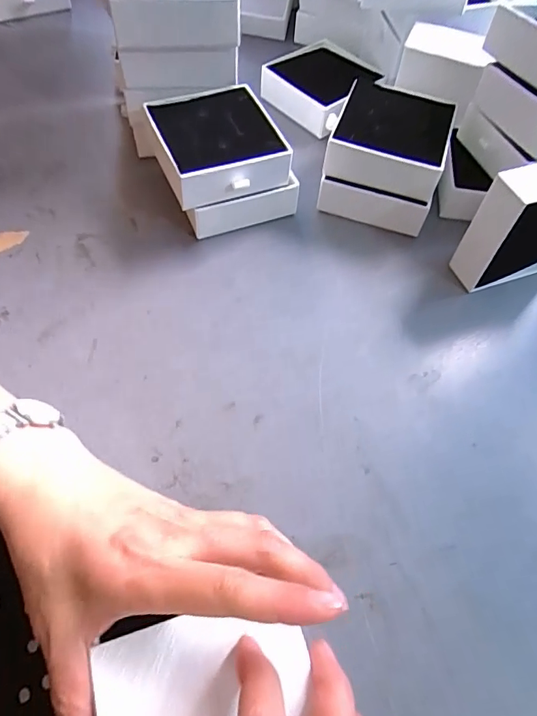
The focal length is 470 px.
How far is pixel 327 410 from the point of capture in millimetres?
314

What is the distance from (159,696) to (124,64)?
40.1 centimetres

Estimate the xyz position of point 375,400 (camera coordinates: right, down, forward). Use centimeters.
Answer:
(7.3, 2.8, 32.1)

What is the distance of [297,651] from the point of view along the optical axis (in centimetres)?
21.3

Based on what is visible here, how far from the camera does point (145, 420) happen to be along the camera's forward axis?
30.1 centimetres

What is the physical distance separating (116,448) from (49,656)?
0.377 ft

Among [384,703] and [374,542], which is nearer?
[384,703]

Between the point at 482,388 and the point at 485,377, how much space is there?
11 mm

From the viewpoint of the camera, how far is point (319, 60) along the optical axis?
0.502 m

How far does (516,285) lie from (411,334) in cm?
10.5

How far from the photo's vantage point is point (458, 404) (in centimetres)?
32.3

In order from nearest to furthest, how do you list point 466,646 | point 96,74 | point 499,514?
point 466,646 → point 499,514 → point 96,74

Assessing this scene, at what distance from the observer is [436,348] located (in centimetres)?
34.6

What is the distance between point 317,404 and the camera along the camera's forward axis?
0.316m

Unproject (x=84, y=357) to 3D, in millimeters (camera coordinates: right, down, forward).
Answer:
(-126, 0, 325)

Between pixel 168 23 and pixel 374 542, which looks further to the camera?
pixel 168 23

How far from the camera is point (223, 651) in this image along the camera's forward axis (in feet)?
0.687

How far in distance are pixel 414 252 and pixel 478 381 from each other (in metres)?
0.121

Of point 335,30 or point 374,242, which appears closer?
point 374,242

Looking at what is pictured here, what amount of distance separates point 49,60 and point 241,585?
1.899ft

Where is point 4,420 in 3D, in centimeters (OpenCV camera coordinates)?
(-13.3, 3.1, 23.8)

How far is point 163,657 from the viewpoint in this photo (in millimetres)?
206

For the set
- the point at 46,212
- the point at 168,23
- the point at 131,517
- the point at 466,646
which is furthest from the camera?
the point at 46,212
